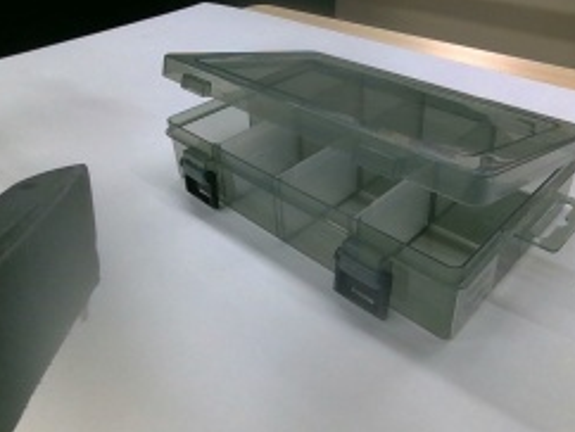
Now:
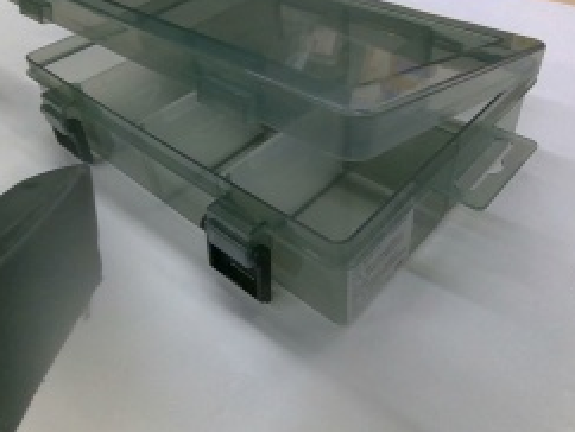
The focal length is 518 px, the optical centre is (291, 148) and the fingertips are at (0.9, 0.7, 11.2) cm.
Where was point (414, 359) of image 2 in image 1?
[505, 367]
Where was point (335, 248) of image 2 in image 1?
[451, 272]
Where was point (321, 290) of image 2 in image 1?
[431, 309]
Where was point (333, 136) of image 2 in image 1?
[460, 188]
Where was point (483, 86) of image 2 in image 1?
[551, 161]
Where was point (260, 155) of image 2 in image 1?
[379, 204]
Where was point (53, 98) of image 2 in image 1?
[194, 154]
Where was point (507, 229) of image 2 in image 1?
[567, 275]
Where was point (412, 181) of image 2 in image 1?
[499, 229]
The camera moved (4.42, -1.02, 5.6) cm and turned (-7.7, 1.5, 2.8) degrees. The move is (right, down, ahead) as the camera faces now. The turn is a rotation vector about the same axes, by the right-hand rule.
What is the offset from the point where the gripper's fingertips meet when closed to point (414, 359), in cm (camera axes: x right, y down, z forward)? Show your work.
In image 1: (505, 367)
Lens distortion: small
With the camera's turn undone = (505, 367) rotated by (7.7, -1.5, -2.8) degrees = (488, 278)
Disparity in y = 278 - 359 = -81 px
Pixels from centre = 278 - 148 = 130 px
Depth = (focal length * move down - pixels from centre * move ahead) / disparity = (518 * (-1.02) - 130 * 5.6) / (-81) = (-528.36 - 728) / (-81) = -1256.36 / (-81) = 15.5 cm
Right of the camera = (x - centre x) * depth / focal length = (414 - 291) * 15.5 / 518 = 3.7 cm
Down from the camera = (y - centre y) * depth / focal length = (359 - 148) * 15.5 / 518 = 6.3 cm
Offset = (right, down, depth) - fingertips = (3.7, 6.3, 15.5) - (0.9, 0.7, 11.2) = (2.8, 5.6, 4.3) cm
Would closing now pinch that exact spot? no
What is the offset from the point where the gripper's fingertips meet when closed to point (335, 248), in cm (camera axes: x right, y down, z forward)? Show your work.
In image 1: (451, 272)
Lens distortion: small
With the camera's turn undone = (451, 272) rotated by (7.7, -1.5, -2.8) degrees = (437, 192)
Disparity in x = 437 - 335 = 102 px
Pixels from centre = 437 - 291 = 146 px
Depth = (focal length * move right - pixels from centre * move ahead) / disparity = (518 * 4.42 - 146 * 5.6) / 102 = (2289.56 - 817.6) / 102 = 1471.96 / 102 = 14.4 cm
Right of the camera = (x - centre x) * depth / focal length = (335 - 291) * 14.4 / 518 = 1.2 cm
Down from the camera = (y - centre y) * depth / focal length = (248 - 148) * 14.4 / 518 = 2.8 cm
Offset = (right, down, depth) - fingertips = (1.2, 2.8, 14.4) - (0.9, 0.7, 11.2) = (0.3, 2.1, 3.2) cm
Would closing now pinch that exact spot? no
